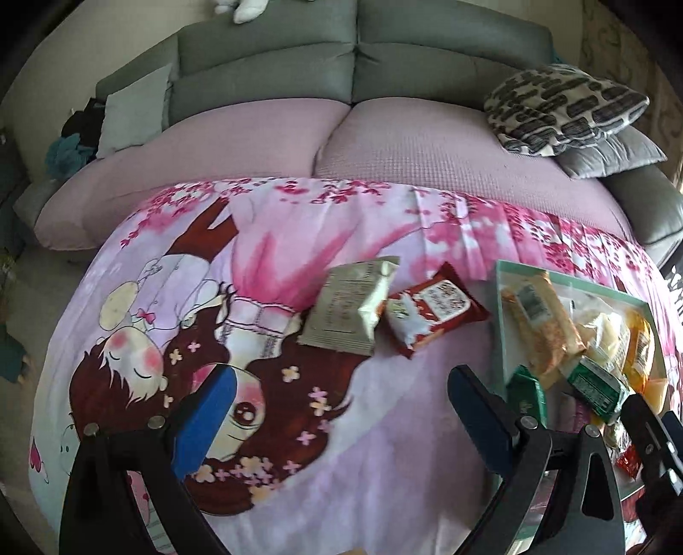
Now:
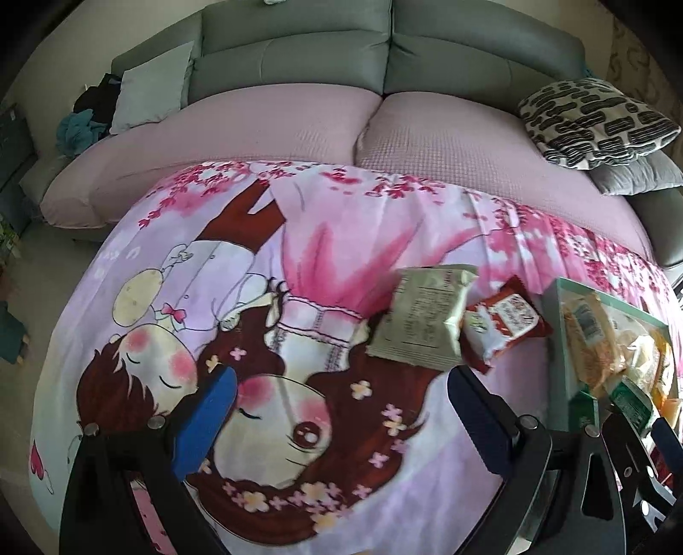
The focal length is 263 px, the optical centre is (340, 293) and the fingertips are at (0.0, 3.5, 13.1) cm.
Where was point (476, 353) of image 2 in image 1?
[398, 338]
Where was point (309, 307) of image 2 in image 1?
[251, 305]
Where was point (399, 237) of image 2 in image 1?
[337, 237]
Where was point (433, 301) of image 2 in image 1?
[353, 291]
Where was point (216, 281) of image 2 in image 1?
[179, 287]
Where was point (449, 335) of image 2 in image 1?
[362, 321]
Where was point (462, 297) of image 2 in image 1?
[381, 286]
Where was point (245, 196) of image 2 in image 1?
[207, 213]
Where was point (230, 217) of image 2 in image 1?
[193, 233]
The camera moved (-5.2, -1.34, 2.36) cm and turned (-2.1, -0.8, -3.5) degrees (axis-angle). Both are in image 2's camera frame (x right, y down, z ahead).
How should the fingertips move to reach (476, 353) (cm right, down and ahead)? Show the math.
Same point in image 1: (398, 338)
Lens distortion: too large to triangulate
Depth ≈ 16.1 cm
Right of the camera ≈ 9.4 cm
Down from the camera ≈ 4.1 cm
From the fingertips = (right, down, depth) - fingertips = (9.4, 4.1, 16.1) - (0.0, 3.5, 13.1) = (9.4, 0.6, 3.0) cm
If I closed now, would that point be between the fingertips? no
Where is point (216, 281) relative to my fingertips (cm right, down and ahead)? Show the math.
Same point in image 1: (179, 287)
Lens distortion: too large to triangulate
Depth ≈ 20.5 cm
Right of the camera ≈ -10.5 cm
Down from the camera ≈ -1.1 cm
From the fingertips = (right, down, depth) - fingertips = (-10.5, -1.1, 20.5) - (0.0, 3.5, 13.1) = (-10.5, -4.6, 7.4) cm
If I closed now, would that point be between the fingertips? no
